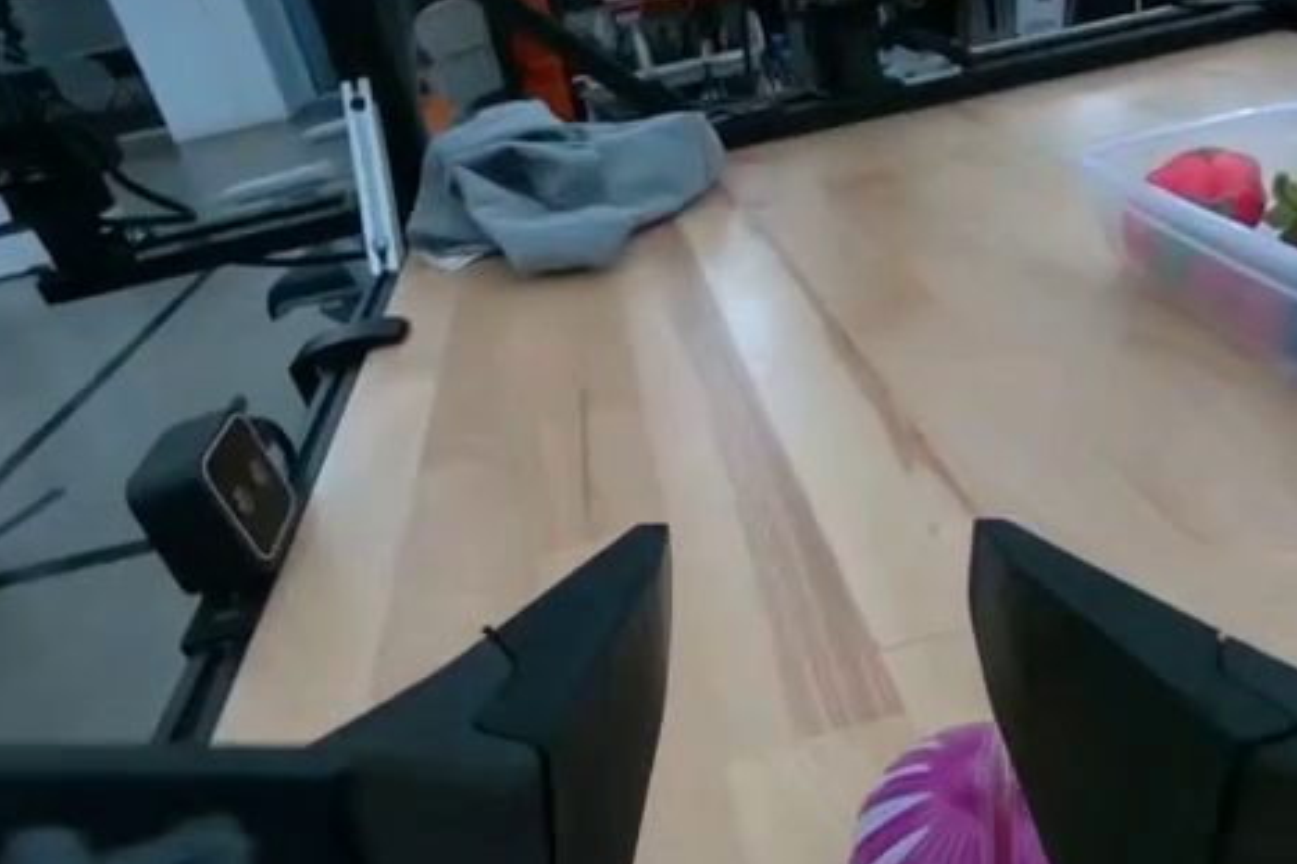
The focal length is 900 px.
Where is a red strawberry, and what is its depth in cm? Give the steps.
Location: (1212, 176)
Edge pixels: (1174, 158), (1265, 198)
Span in pixels = sqrt((1265 - 1174)**2 + (198 - 158)**2) = 99 px
True span ~ 4.1 cm
Distance from the camera = focal length * true span / span in pixels = 900 * 4.1 / 99 = 37.3 cm
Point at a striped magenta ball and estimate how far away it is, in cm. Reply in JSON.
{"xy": [945, 845], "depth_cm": 14.4}
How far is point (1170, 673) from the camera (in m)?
0.067
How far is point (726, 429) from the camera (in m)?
0.347
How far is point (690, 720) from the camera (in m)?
0.228
